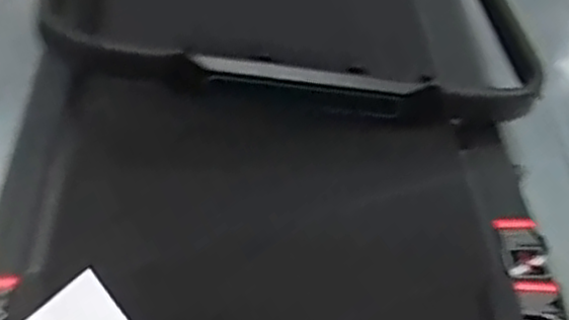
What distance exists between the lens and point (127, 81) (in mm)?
722

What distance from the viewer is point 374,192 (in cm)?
69.7

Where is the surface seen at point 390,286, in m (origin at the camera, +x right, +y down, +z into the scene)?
(0.087, 0.103, 0.633)

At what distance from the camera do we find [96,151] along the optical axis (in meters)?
0.69

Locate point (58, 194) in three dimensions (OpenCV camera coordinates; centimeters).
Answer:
(-20.0, 3.1, 67.5)

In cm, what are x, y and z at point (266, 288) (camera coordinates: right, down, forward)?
(-1.6, 11.4, 68.4)

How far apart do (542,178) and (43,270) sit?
0.53m

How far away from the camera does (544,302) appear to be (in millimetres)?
641

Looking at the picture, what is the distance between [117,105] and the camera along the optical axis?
708 millimetres

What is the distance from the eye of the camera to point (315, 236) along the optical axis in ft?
2.17

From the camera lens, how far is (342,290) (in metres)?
0.65

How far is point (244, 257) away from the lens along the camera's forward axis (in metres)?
0.69

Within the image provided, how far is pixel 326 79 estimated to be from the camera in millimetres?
752
